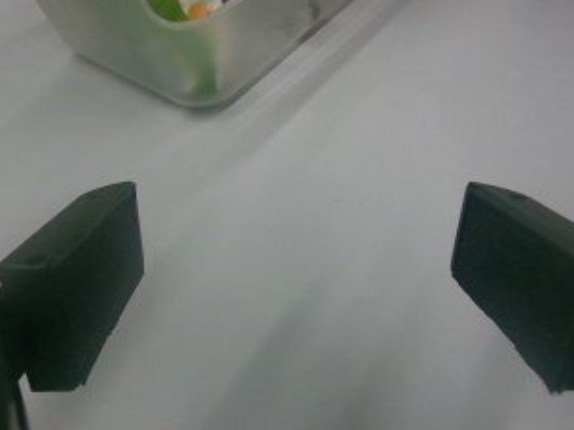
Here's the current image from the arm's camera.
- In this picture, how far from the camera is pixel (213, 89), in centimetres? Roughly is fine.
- 19 cm
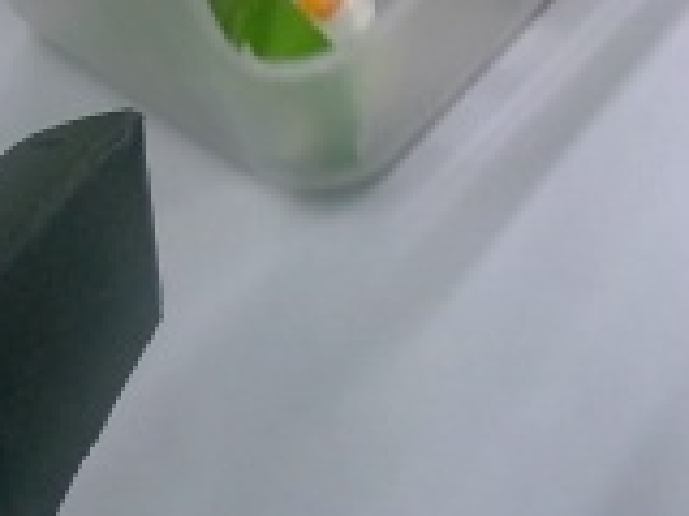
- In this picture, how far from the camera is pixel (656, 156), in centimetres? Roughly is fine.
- 21 cm
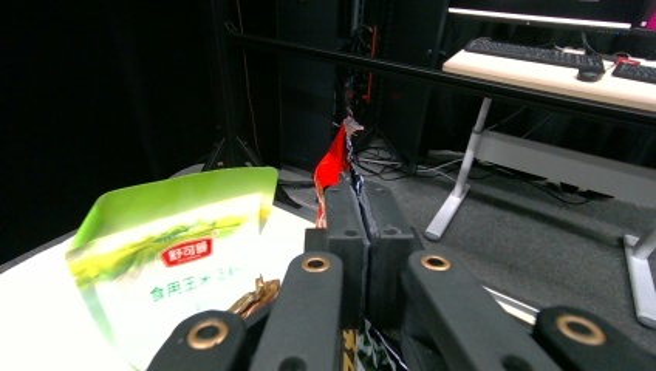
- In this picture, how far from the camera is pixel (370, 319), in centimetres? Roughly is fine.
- 8 cm
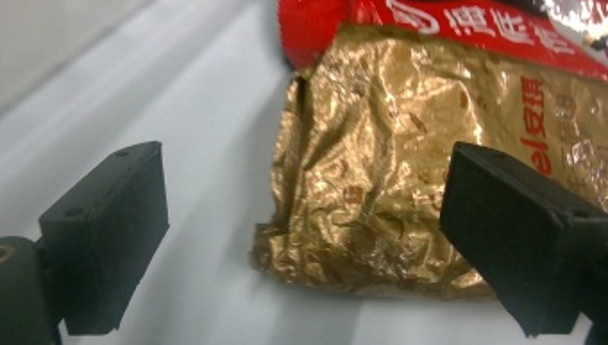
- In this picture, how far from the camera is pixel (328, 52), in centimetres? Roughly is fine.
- 13 cm
